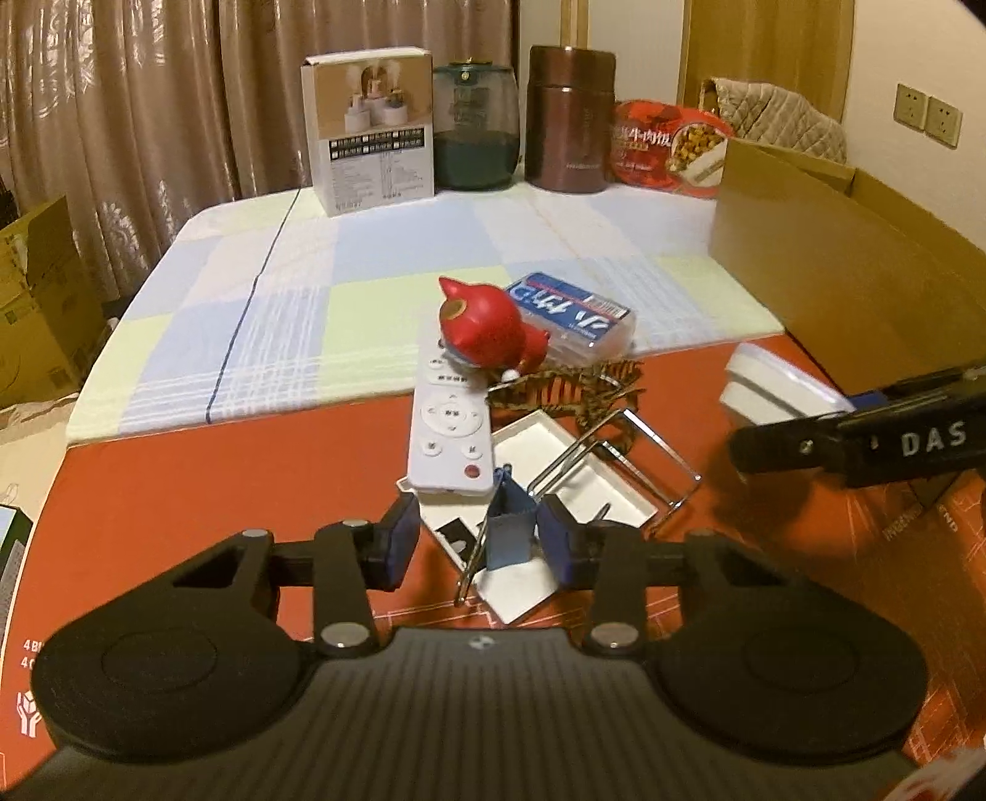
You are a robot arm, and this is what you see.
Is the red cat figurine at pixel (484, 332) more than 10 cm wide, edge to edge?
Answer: No
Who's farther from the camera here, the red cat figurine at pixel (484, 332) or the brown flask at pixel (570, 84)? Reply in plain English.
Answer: Probably the brown flask.
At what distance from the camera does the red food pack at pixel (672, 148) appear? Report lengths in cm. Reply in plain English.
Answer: Looks like 53.8 cm.
